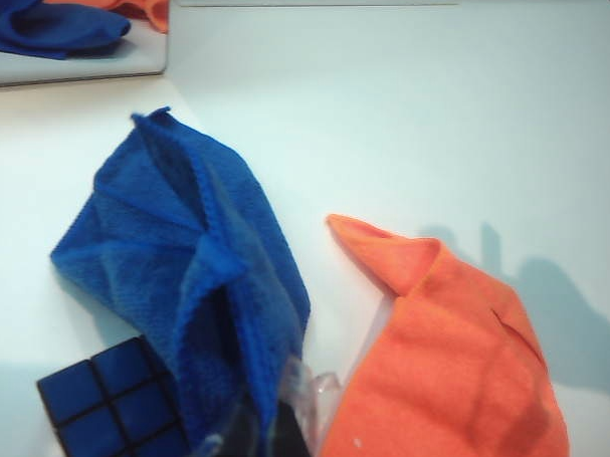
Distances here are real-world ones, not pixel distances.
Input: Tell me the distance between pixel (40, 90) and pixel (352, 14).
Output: 320 millimeters
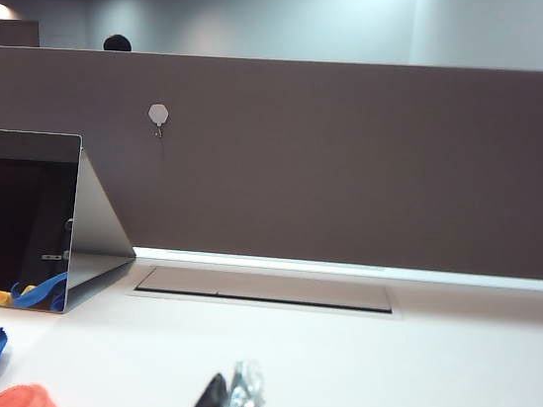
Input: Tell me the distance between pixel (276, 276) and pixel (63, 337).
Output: 329 millimeters
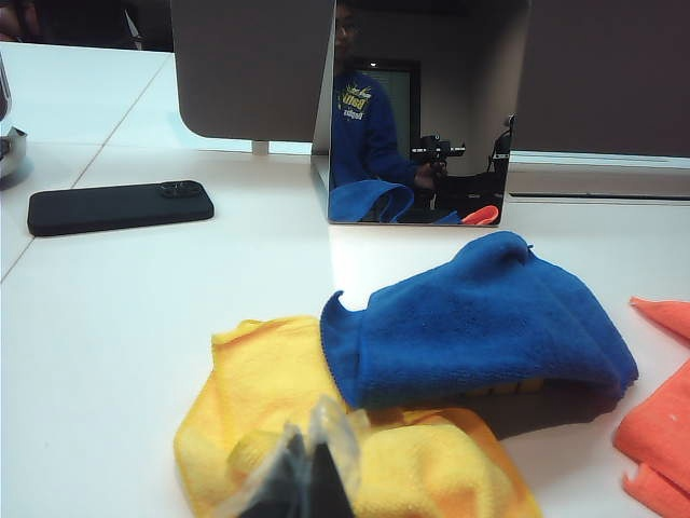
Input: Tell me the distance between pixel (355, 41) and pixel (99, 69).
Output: 779 millimeters
